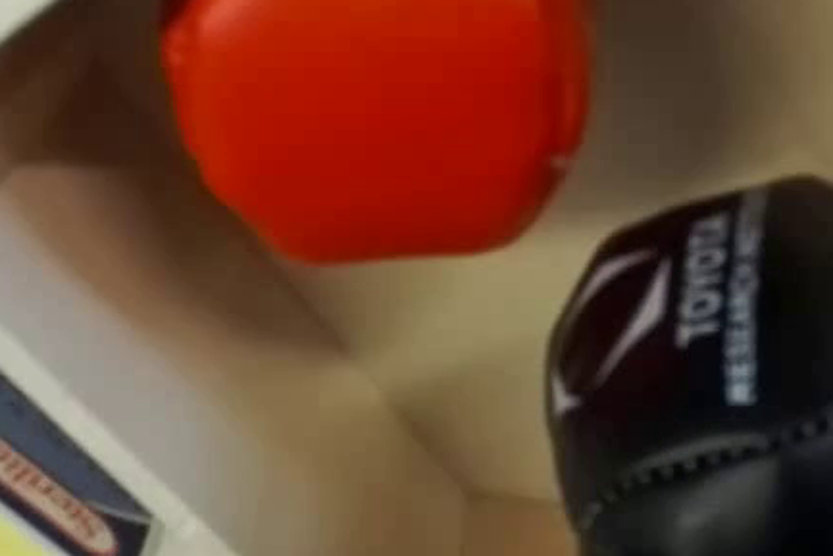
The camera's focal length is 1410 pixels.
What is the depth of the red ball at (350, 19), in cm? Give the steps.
True size ≈ 4.8 cm
Endpoints: (160, 32), (588, 3)
Apparent size = √((588 − 160)² + (32 − 3)²) = 429 px
Distance = focal length × true size / apparent size = 1410 × 4.8 / 429 = 15.8 cm
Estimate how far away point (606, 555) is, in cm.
14.4
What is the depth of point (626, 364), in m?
0.145
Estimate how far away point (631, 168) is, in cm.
21.4
